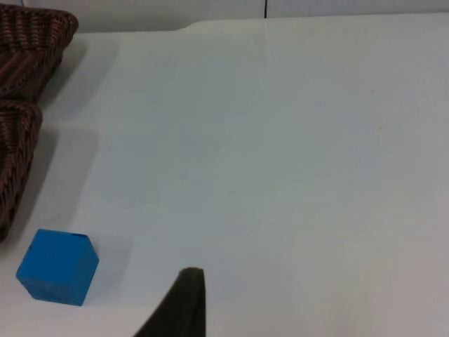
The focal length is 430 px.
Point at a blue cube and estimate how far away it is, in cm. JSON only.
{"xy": [59, 262], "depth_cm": 38.4}
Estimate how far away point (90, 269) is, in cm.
41.8
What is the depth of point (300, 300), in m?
0.41
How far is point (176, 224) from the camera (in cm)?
46.3
